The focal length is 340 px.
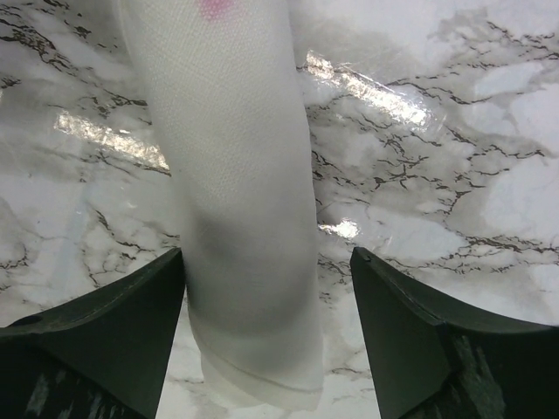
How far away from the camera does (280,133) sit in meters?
0.117

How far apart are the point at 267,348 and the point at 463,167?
0.122 meters

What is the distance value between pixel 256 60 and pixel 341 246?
100mm

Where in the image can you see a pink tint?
(214, 7)

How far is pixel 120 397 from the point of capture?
89 millimetres

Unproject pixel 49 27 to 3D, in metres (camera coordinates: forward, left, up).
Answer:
(0.125, 0.086, 0.068)

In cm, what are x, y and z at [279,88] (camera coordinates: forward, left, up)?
(11.4, 0.1, 4.1)

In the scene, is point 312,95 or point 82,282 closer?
point 312,95

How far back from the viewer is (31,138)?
0.140m

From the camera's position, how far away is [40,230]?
15.7cm

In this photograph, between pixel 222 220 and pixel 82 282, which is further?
pixel 82 282

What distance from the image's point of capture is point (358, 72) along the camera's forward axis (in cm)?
13.9

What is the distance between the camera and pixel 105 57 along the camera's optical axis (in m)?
0.130

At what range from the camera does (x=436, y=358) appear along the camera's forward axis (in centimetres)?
6.8

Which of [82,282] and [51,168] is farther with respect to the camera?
[82,282]

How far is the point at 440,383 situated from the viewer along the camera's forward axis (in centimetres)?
6.7

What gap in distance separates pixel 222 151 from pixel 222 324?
0.236 ft

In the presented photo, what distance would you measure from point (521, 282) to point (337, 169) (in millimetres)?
128
